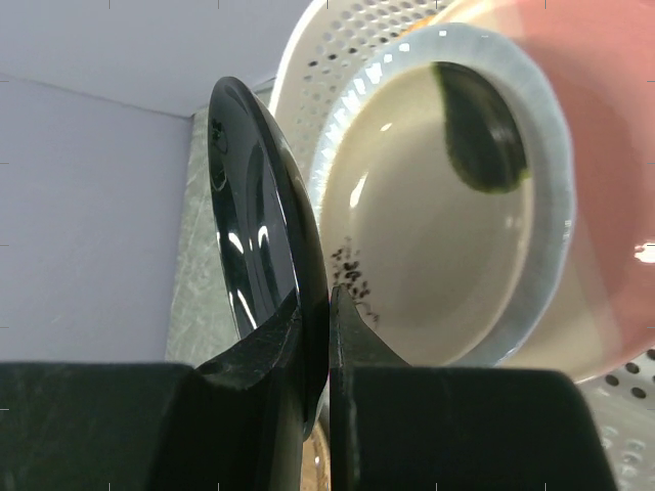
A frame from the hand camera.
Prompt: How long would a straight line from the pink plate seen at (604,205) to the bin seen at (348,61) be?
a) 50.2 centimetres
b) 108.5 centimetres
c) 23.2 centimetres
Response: c

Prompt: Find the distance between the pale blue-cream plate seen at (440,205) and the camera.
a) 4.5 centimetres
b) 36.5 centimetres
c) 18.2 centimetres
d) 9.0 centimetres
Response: c

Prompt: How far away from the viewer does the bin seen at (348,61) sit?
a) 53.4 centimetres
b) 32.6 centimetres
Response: b

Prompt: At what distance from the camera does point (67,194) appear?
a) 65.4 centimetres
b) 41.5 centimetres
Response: a

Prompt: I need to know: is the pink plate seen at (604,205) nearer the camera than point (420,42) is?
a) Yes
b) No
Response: a

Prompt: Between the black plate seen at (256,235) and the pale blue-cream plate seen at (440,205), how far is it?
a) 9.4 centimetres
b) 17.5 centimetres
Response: a

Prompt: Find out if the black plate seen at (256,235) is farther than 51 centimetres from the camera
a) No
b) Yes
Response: a

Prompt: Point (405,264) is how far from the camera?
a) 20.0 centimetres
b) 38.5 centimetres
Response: a

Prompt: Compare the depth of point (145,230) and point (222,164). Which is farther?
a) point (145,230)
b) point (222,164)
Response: a

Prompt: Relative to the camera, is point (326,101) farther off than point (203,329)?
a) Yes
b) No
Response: b

